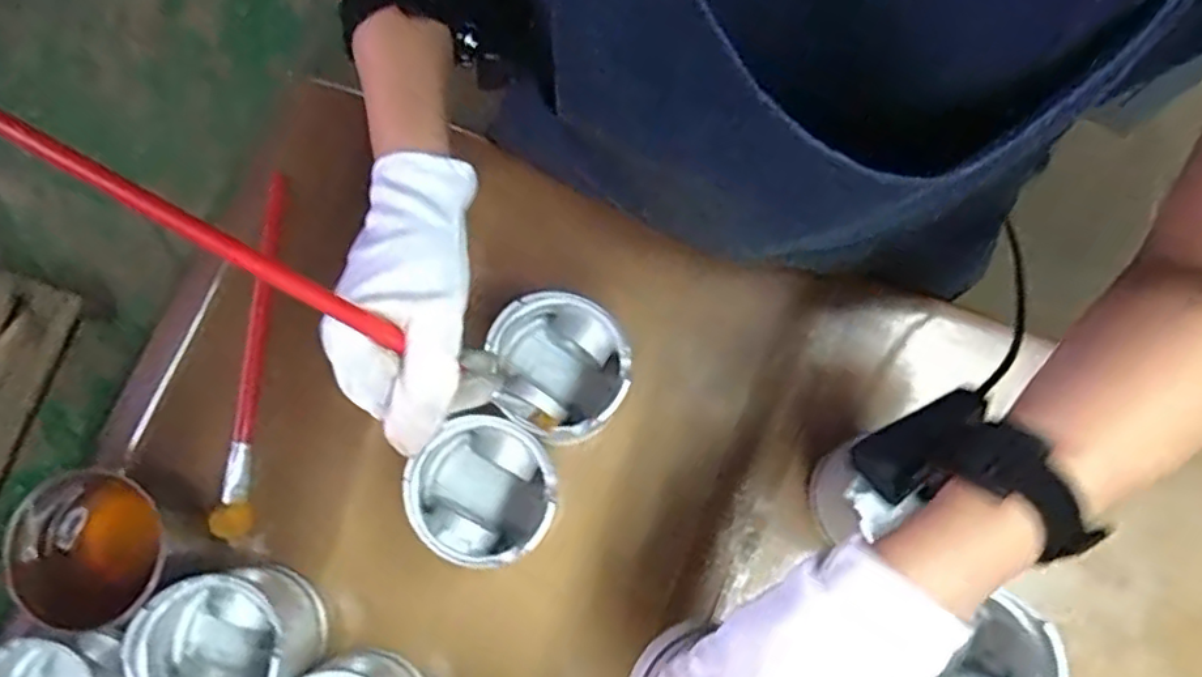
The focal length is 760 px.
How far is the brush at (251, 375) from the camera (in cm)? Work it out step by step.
Edges: (286, 182), (223, 539)
Actual size across the line of sight ≈ 26.6 cm
Size in the image = √((286 - 223)² + (539 - 182)²) = 363 px
Distance from the camera = focal length × actual size / size in the image = 760 × 26.6 / 363 = 55.7 cm
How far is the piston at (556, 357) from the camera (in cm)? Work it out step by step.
Edges: (554, 289), (554, 444)
Actual size across the line of sight ≈ 10.7 cm
Size in the image = 444 - 289 = 155 px
Distance from the camera = focal length × actual size / size in the image = 760 × 10.7 / 155 = 52.5 cm
